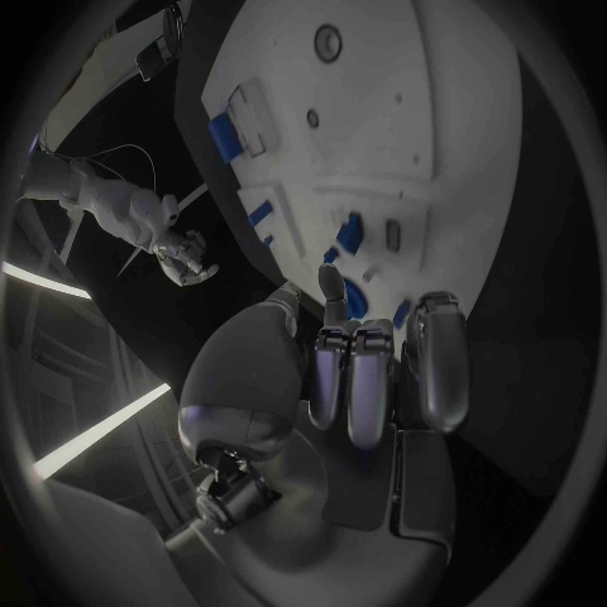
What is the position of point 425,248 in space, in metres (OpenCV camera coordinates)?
(0.090, -0.034, 0.110)

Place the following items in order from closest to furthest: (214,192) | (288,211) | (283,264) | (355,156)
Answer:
(355,156) < (288,211) < (283,264) < (214,192)

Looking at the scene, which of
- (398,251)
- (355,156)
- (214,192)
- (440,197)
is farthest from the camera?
(214,192)

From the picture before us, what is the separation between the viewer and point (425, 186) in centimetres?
8.5

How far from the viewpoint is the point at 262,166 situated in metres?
0.207

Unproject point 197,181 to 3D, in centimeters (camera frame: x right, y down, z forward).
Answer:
(-77.8, -70.5, 97.4)

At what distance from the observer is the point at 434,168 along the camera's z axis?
0.074 metres

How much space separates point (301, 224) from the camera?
229 millimetres

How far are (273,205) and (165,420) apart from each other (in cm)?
161.8

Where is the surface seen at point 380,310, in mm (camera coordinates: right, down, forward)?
(94, 7, 208)

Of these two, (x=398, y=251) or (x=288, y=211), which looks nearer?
(x=398, y=251)

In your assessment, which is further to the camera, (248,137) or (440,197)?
(248,137)

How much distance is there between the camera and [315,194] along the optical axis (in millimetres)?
160

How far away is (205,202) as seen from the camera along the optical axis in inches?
40.89

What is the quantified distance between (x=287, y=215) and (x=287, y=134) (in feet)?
0.311

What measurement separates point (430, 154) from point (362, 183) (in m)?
0.063

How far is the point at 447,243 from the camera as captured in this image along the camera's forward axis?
9.4 centimetres

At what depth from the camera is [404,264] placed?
129 mm

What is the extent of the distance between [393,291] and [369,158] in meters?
0.111

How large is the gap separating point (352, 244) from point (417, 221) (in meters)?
0.057

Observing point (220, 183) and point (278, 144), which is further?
point (220, 183)

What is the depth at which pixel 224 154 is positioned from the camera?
196mm

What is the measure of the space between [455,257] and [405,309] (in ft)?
0.230
